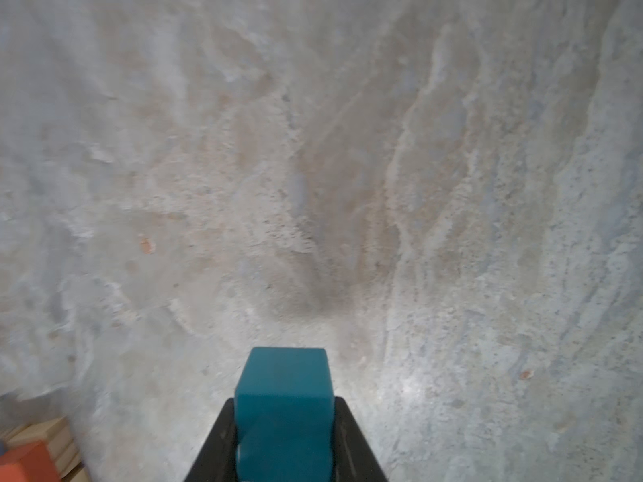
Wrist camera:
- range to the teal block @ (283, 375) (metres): 0.08
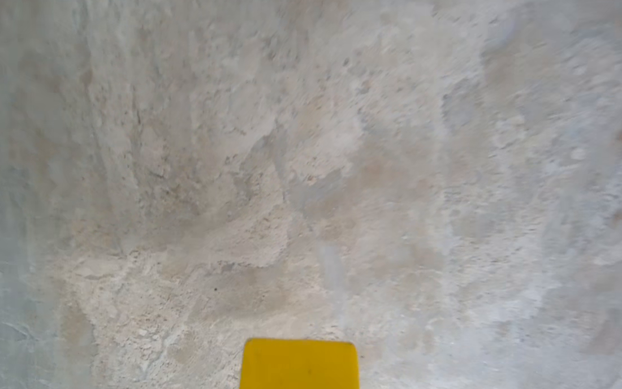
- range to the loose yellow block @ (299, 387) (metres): 0.09
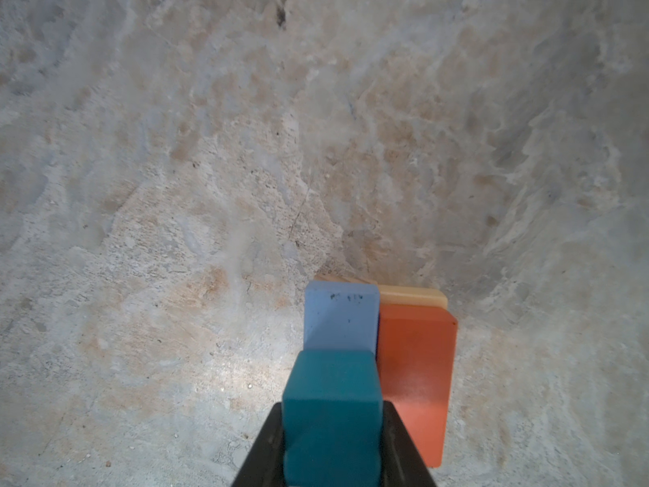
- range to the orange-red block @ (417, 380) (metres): 0.10
